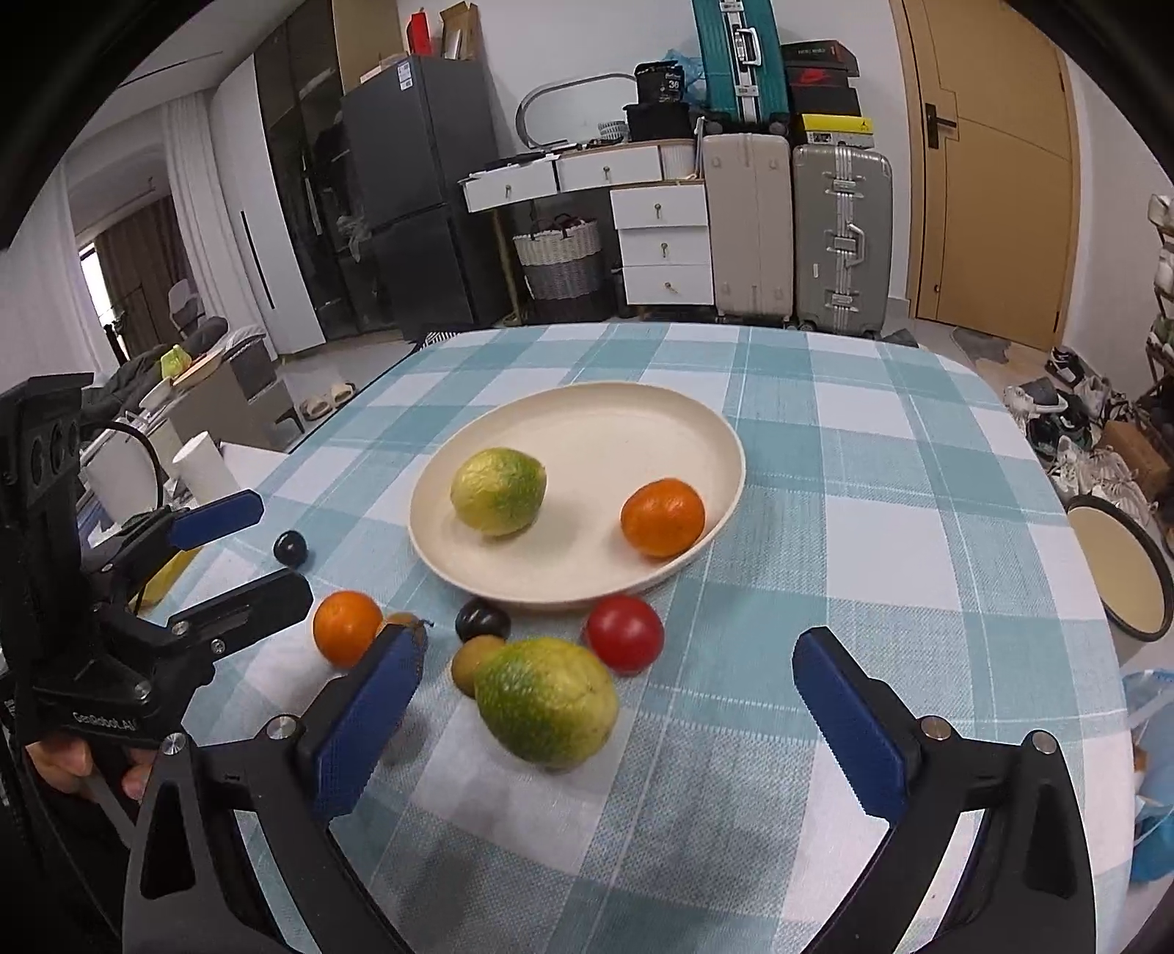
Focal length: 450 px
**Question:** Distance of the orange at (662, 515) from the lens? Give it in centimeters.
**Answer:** 22.2

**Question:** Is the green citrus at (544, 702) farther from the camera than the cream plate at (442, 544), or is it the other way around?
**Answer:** cream plate

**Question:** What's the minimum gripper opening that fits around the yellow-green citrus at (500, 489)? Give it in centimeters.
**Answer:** 5.3

